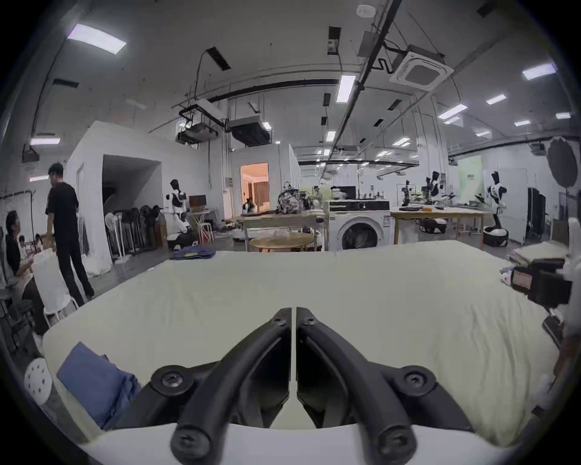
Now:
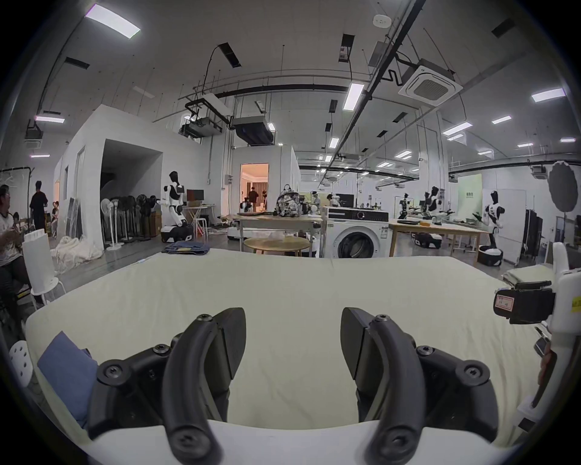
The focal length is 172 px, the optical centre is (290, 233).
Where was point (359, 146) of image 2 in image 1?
[356, 137]
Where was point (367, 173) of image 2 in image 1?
[367, 164]
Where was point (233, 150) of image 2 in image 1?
[231, 153]
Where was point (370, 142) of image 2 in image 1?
[367, 132]
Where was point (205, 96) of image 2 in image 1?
[198, 102]
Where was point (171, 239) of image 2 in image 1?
[177, 246]
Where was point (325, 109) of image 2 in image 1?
[319, 103]
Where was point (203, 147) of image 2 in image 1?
[201, 152]
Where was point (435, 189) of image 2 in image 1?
[435, 174]
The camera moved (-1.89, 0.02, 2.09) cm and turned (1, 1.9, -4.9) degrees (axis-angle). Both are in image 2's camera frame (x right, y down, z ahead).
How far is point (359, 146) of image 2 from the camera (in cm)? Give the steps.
Match in image 1: (356, 137)
Lens distortion: too large to triangulate
Depth ≈ 827.6 cm
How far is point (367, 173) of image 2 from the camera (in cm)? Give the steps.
Match in image 1: (367, 164)
Lens distortion: too large to triangulate
Depth ≈ 760.5 cm
